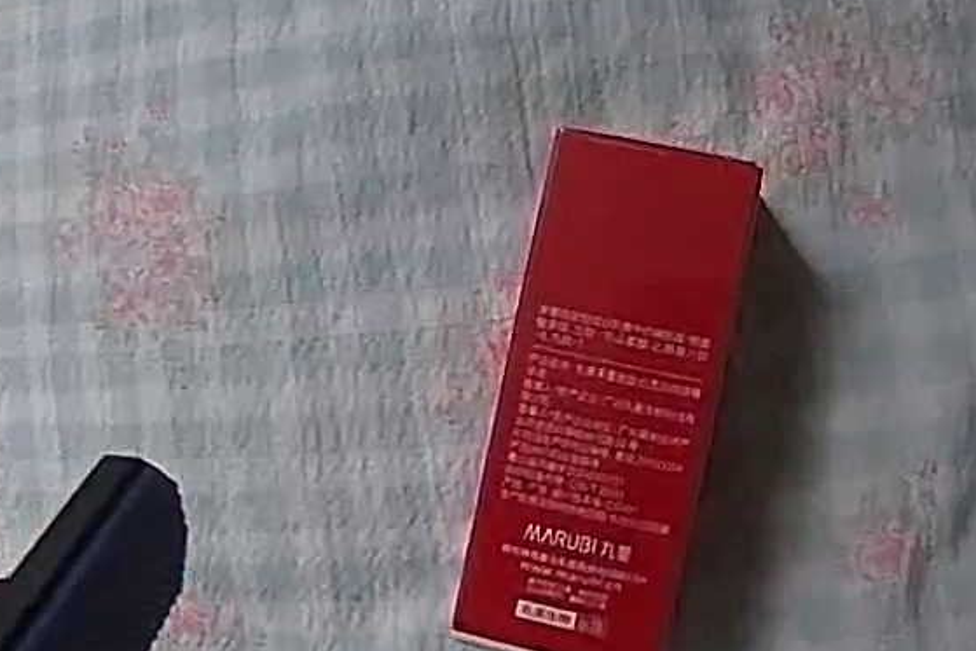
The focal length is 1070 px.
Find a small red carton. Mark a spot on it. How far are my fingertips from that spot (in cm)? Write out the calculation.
Where the fingertips would meet: at (625, 468), depth ~ 12.9 cm
Small red carton: at (611, 384), depth ~ 20.2 cm
Ahead = object depth - fingertip depth = 20.2 - 12.9 = 7.3 cm
Right of the fingertips ~ -0.2 cm
Down from the fingertips ~ 0.4 cm
Total distance = sqrt(ahead**2 + right**2 + down**2) = sqrt(7.3**2 + (-0.2)**2 + 0.4**2) = 7.3 cm
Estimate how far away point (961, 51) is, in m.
0.241
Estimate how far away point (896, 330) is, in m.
0.231
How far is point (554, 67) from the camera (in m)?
0.252
